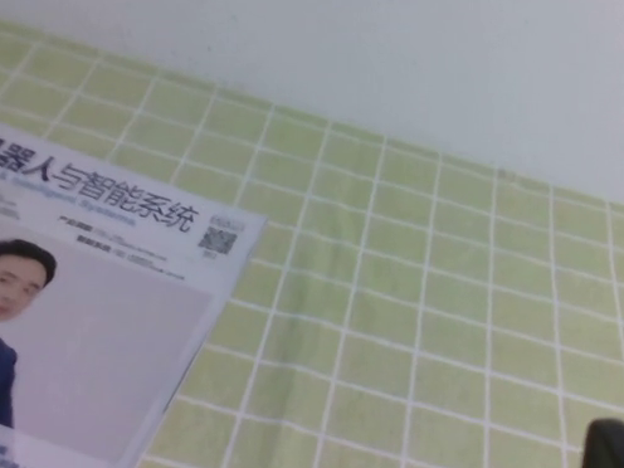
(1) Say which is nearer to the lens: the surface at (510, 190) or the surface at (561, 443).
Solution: The surface at (561, 443)
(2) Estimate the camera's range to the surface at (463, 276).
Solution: About 22in
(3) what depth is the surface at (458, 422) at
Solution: About 18in
